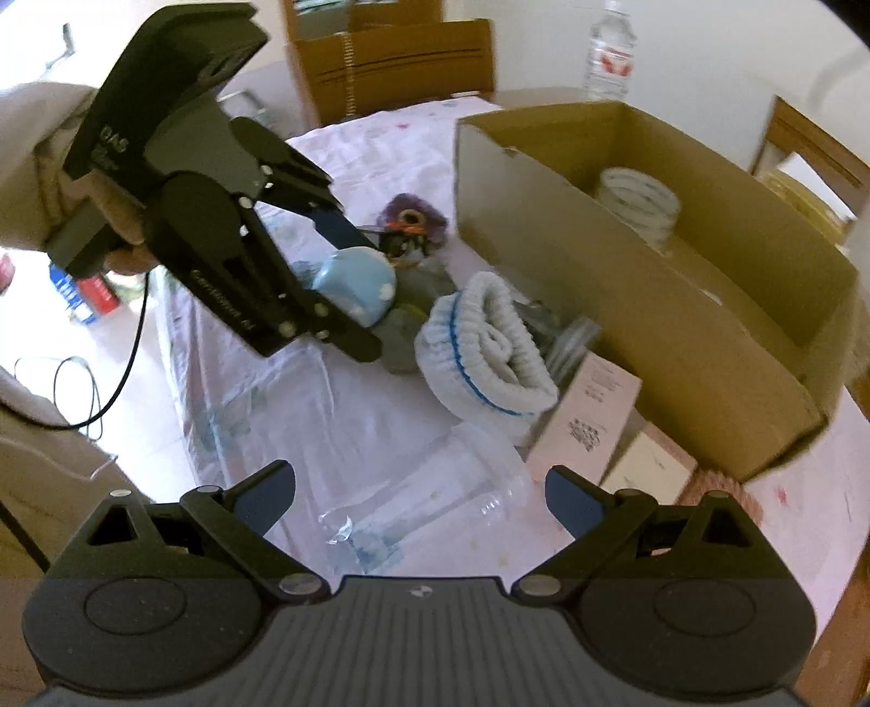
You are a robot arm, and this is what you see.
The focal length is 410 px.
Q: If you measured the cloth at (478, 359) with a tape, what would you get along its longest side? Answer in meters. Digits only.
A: 0.081
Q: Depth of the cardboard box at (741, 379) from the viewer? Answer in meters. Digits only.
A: 0.146
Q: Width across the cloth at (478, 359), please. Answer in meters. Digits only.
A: 0.055
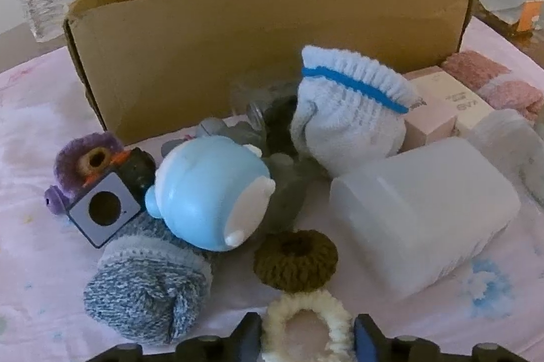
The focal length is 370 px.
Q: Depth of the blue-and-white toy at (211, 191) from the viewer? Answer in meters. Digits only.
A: 0.129
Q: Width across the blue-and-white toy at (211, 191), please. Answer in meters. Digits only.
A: 0.046
